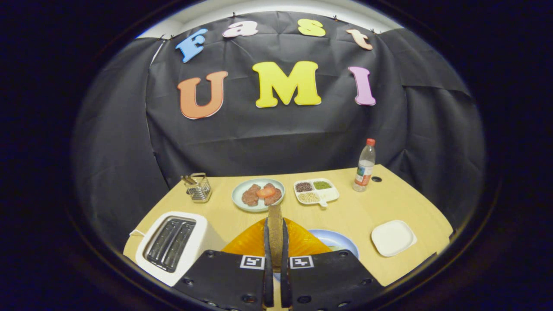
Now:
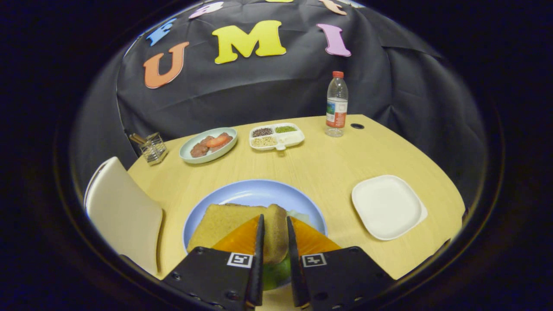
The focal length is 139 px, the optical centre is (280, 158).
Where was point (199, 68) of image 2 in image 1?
[239, 108]
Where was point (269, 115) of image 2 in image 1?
[303, 165]
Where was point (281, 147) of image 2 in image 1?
[324, 203]
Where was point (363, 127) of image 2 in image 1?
[381, 179]
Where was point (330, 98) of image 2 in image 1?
[361, 162]
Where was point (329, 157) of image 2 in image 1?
[357, 209]
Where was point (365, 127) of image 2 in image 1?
[383, 180]
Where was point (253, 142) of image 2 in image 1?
[300, 197]
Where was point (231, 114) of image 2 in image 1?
[269, 160]
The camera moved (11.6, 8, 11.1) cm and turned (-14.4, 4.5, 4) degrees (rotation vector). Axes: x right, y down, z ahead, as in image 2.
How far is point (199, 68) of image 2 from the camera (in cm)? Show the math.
Match in image 1: (239, 108)
Lens distortion: too large to triangulate
Depth: about 44.9 cm
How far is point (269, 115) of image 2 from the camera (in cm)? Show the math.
Match in image 1: (303, 165)
Lens distortion: too large to triangulate
Depth: about 67.6 cm
